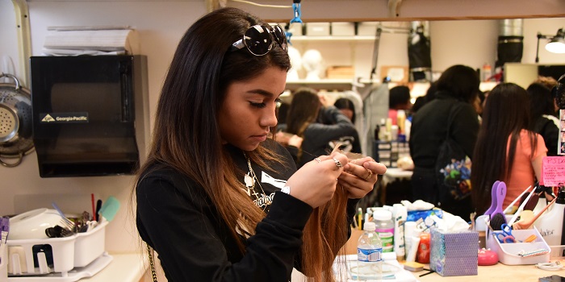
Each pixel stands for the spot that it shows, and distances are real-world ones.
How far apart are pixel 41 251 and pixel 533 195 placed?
2.10m

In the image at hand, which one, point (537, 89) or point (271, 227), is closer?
point (271, 227)

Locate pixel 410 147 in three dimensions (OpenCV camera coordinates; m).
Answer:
(0.92, 0.04, 3.32)

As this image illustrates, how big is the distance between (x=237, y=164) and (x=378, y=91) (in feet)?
10.8

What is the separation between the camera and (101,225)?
6.43ft

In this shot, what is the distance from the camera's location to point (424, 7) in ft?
7.06

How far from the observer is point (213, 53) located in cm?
97

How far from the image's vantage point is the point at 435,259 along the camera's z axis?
1823 mm

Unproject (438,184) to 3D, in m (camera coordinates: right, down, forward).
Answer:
(1.03, 0.29, 3.04)

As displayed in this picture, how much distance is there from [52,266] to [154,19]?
44.6 inches

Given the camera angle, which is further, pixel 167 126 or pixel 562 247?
pixel 562 247

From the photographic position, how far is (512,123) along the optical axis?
2.39 metres

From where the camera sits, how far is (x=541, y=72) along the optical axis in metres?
2.87

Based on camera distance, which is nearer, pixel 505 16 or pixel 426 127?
pixel 505 16

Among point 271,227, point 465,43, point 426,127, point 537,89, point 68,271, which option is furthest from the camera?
point 465,43

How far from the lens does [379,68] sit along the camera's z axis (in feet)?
14.3

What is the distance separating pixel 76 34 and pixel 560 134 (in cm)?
221

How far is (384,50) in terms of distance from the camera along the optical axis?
14.2 ft

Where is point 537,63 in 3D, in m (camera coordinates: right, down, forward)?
(1.62, -0.50, 2.93)

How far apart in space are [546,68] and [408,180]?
137 cm

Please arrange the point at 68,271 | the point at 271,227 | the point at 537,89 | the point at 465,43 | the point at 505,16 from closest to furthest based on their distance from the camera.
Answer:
1. the point at 271,227
2. the point at 68,271
3. the point at 505,16
4. the point at 537,89
5. the point at 465,43

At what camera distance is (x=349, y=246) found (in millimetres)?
2043

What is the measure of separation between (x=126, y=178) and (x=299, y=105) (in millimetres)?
1443
